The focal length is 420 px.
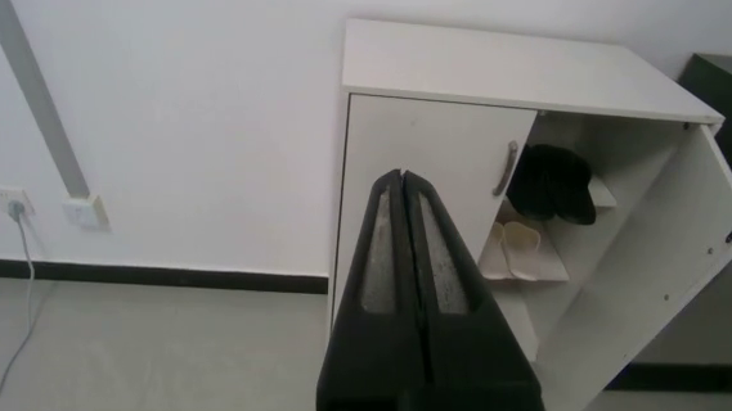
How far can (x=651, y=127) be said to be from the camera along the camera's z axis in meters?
0.671

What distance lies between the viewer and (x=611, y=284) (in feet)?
2.518

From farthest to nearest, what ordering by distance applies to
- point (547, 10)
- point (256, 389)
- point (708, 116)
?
point (256, 389)
point (547, 10)
point (708, 116)

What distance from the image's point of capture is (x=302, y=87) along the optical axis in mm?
812

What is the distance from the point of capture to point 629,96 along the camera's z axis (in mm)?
584

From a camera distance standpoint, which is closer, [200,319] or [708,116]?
[708,116]

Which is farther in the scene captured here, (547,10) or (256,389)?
(256,389)

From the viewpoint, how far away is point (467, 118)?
54.3 cm

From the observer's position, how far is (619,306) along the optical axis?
761mm

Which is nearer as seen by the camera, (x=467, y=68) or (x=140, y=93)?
(x=467, y=68)

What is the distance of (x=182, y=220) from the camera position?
1022mm

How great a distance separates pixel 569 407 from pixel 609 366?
17.8 centimetres

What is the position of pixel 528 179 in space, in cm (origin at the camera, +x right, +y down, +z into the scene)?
(28.2, -4.6, 73.4)

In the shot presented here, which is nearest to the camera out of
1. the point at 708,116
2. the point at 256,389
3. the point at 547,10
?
the point at 708,116

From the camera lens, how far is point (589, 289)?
2.680 ft

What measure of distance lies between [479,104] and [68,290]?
1152mm

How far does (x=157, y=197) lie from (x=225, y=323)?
0.367 meters

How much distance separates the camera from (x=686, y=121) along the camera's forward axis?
0.563 metres

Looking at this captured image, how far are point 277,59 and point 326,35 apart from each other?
10.2 centimetres

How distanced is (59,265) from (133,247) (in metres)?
0.212

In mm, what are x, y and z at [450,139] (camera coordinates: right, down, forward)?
(112, -88, 561)

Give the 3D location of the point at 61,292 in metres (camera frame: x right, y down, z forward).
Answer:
(-0.808, 0.230, 1.107)

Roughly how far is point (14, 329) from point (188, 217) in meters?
0.516
